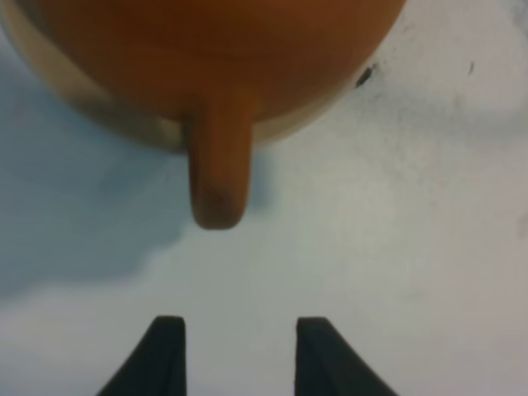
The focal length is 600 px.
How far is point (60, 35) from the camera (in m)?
0.12
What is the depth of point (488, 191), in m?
0.20
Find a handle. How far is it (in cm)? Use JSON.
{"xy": [221, 129], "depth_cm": 12.0}
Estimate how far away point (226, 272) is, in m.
0.19
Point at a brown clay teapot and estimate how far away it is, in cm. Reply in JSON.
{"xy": [219, 41], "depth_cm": 11.1}
